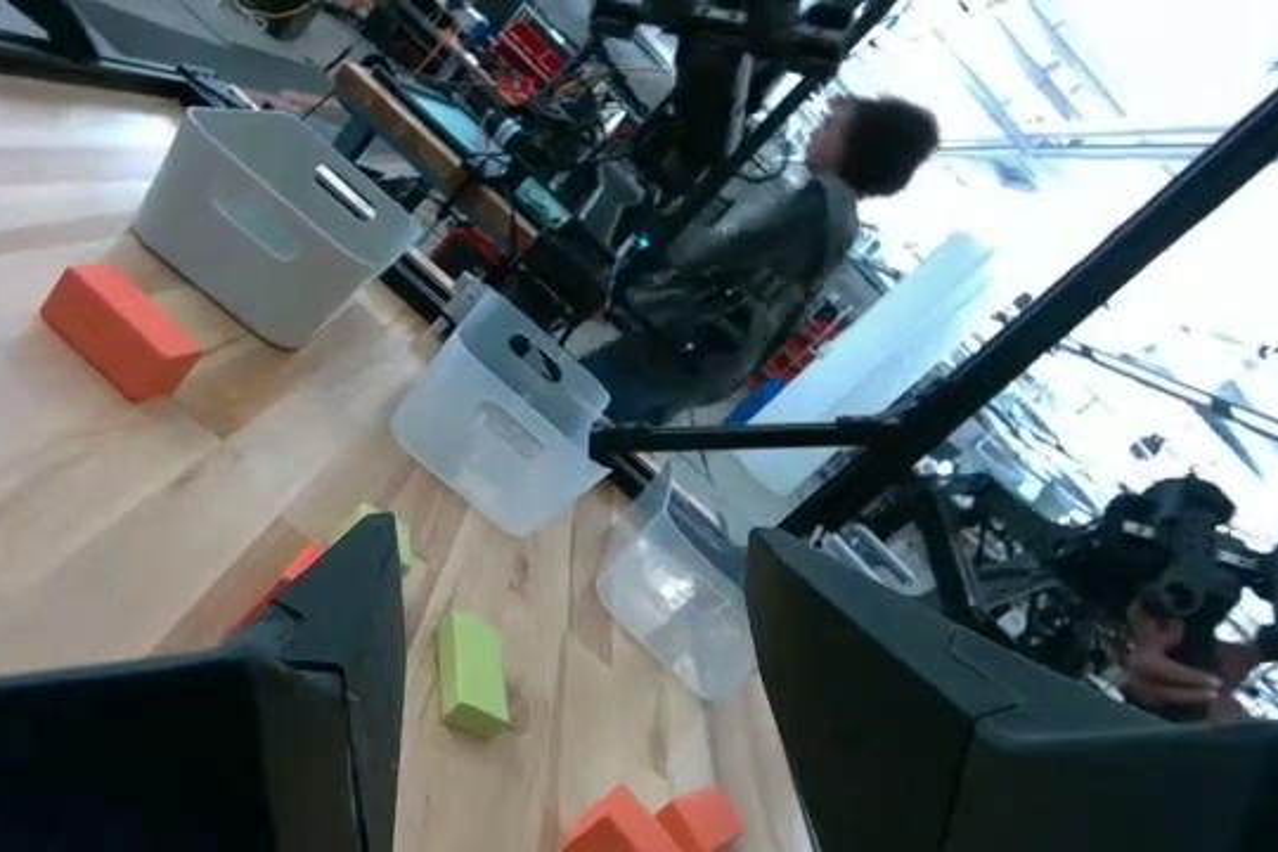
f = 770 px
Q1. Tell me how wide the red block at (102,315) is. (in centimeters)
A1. 3.9 cm

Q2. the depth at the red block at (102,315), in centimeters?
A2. 34.5 cm

